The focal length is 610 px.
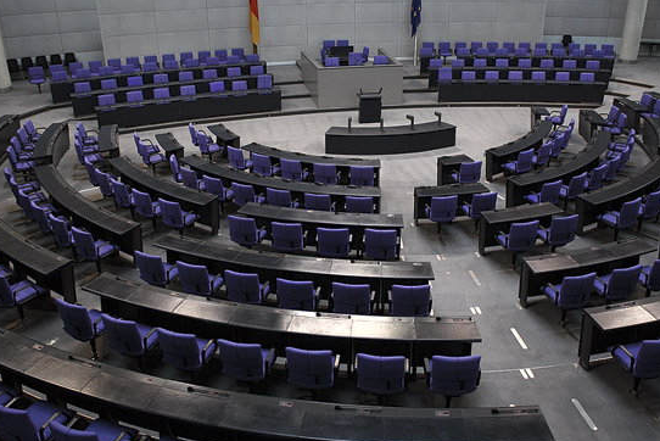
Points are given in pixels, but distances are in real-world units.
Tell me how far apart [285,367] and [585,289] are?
420 centimetres

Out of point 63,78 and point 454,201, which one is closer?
point 454,201

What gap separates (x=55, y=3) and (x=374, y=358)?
21.6 meters

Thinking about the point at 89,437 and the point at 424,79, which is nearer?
the point at 89,437

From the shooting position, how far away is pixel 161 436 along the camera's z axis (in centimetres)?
611

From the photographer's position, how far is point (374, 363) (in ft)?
21.8

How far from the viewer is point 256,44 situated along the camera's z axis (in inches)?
904

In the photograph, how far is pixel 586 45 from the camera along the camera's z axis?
23.5 metres

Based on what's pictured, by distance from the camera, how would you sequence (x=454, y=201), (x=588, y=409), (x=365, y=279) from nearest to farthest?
(x=588, y=409) < (x=365, y=279) < (x=454, y=201)

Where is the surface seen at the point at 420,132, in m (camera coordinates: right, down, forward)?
(2.35, -2.29, 15.71)

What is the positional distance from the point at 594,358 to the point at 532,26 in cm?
2015

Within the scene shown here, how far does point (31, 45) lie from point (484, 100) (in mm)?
16817

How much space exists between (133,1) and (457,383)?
65.8ft

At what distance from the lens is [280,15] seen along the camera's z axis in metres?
24.0

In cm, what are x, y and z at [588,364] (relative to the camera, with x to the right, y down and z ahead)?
(325, 181, 766)

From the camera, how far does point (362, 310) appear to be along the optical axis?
8.32 m

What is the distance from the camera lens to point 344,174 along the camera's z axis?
13380 millimetres

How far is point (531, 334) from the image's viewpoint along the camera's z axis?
8.42 m

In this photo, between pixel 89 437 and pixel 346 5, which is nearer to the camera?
pixel 89 437

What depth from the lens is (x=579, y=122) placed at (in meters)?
17.5

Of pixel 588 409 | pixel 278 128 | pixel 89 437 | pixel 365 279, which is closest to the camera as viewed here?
pixel 89 437

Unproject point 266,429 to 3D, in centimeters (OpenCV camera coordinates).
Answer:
(-58, 190, 560)

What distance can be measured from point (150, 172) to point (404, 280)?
27.4 feet
